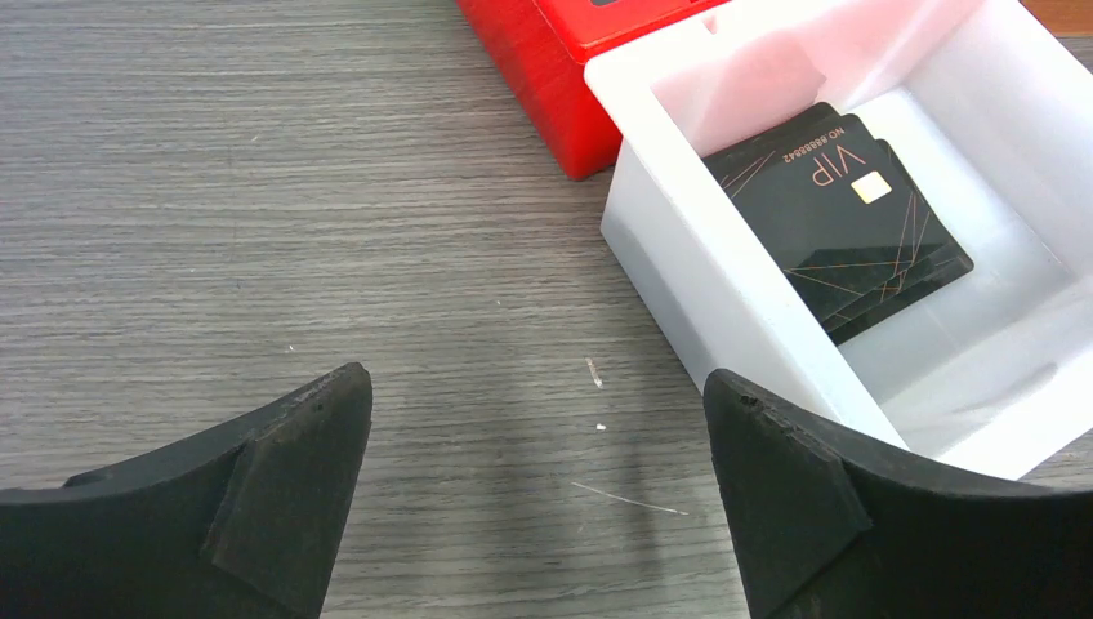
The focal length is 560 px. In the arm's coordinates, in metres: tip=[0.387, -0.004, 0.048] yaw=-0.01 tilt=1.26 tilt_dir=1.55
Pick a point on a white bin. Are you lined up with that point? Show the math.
White bin: at (672, 276)
Spot straight below the gripper: (535, 405)
Gap right in the image ≈ 0.039 m
Gap up in the image ≈ 0.029 m
Image right, in the arm's axes = (cos(yaw), sin(yaw)) = (cos(-0.01), sin(-0.01)) = (1.000, -0.010)
Image up, in the arm's axes = (-sin(yaw), cos(yaw)) = (0.010, 1.000)
Move = gap right × image right + gap up × image up = 0.039 × (1.000, -0.010) + 0.029 × (0.010, 1.000) = (0.039, 0.029) m
Target = tip + move = (0.387, -0.004) + (0.039, 0.029) = (0.426, 0.025) m
Length of the move = √(0.039² + 0.029²) = 0.049 m
Lined up (within 0.02 m)? 0.049 ≥ 0.02, so no
